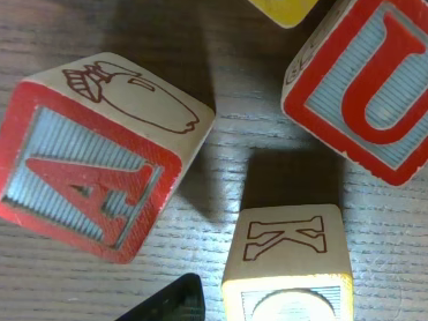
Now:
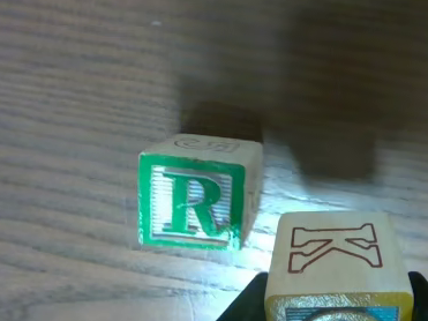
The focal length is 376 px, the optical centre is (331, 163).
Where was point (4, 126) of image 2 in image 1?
out of view
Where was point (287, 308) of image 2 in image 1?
moved
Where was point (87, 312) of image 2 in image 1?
out of view
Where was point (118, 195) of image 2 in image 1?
out of view
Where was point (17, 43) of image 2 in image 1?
out of view
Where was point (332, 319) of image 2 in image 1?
moved
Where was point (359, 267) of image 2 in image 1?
moved
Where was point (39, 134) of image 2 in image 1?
out of view
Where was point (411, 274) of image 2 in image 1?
on the gripper
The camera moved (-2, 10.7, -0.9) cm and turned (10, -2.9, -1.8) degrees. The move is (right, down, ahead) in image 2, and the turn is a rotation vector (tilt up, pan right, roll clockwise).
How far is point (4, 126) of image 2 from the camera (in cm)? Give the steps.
In image 1: out of view, so can't triangulate
Depth ≈ 12.9 cm
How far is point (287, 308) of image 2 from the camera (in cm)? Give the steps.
In image 1: it moved, so can't triangulate
Depth ≈ 7.4 cm
